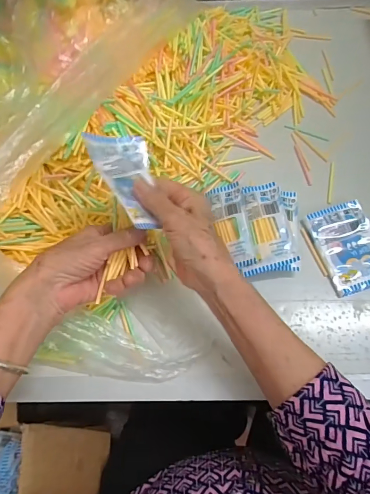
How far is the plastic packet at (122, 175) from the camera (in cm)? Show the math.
Opposite edges: (122, 136), (137, 229)
Physical size ≈ 8.7 cm
Size in the image = √((137 − 122)² + (229 − 136)²) = 94 px
Focal length ≈ 360 px
Depth = focal length × physical size / size in the image = 360 × 8.7 / 94 = 33.3 cm
